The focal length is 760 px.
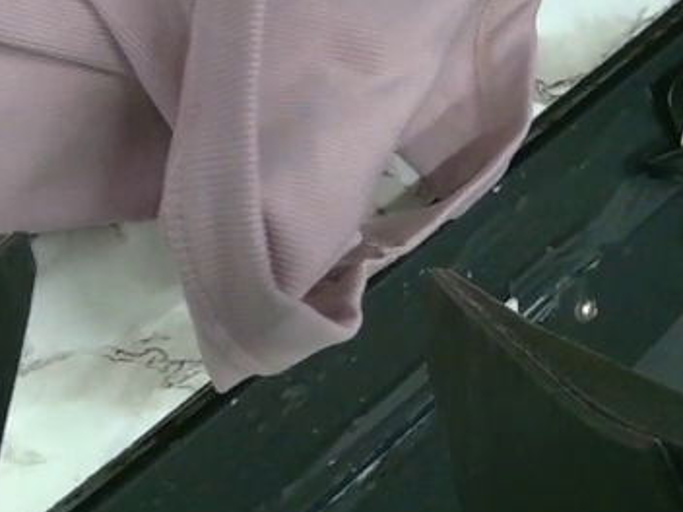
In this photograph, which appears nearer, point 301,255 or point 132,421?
point 301,255

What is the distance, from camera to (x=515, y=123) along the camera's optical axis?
0.898 ft

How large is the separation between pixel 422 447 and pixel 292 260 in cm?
17.1

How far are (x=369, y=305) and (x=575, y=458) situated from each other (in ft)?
0.706

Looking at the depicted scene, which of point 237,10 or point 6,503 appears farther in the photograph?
point 6,503

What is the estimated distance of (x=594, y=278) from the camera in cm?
35.7

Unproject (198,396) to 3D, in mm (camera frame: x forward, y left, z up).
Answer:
(267, 50, -49)

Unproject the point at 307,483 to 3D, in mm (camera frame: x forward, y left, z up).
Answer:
(296, 14, -86)

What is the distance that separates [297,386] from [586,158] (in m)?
0.164

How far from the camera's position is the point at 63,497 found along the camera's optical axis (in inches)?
9.74

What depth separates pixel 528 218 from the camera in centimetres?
33.3

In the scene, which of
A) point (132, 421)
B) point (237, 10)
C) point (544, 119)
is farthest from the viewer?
point (544, 119)

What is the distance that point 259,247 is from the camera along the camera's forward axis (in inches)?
5.98

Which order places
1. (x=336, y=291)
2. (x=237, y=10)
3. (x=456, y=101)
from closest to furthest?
(x=237, y=10)
(x=336, y=291)
(x=456, y=101)

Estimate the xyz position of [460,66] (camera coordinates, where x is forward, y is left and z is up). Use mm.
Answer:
(271, -42, 67)

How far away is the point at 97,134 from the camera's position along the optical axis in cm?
20.0

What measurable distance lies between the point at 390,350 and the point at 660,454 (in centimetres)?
24.1

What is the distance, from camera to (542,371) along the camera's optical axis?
9.6cm

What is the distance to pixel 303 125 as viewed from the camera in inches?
7.26

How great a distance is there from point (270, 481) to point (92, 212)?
132 mm

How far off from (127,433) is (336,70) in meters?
0.143

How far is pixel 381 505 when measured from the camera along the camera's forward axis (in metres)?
0.315
